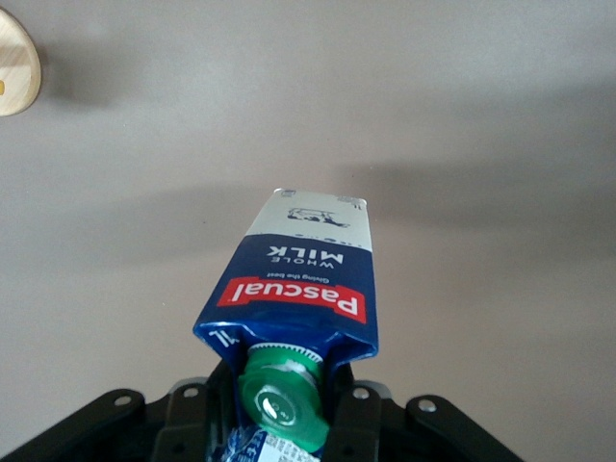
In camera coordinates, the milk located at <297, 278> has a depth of 5.9 in.
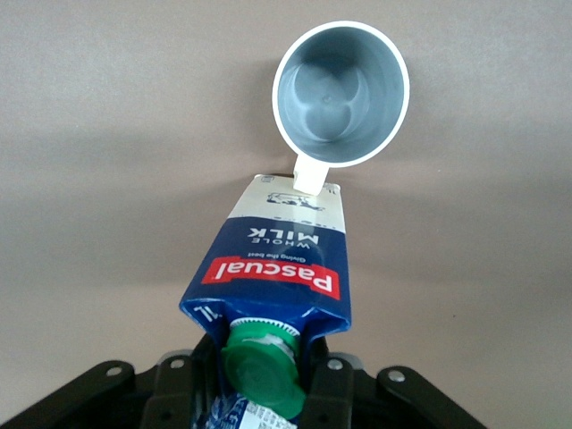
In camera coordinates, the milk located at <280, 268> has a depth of 5.6 in.
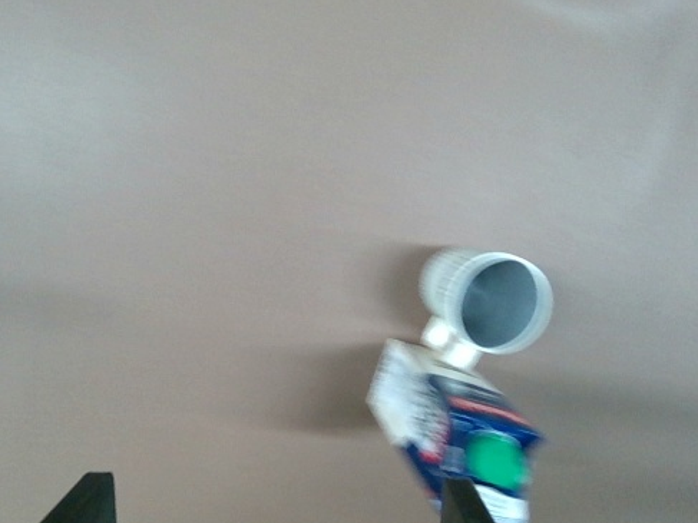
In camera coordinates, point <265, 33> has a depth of 20.0 in.
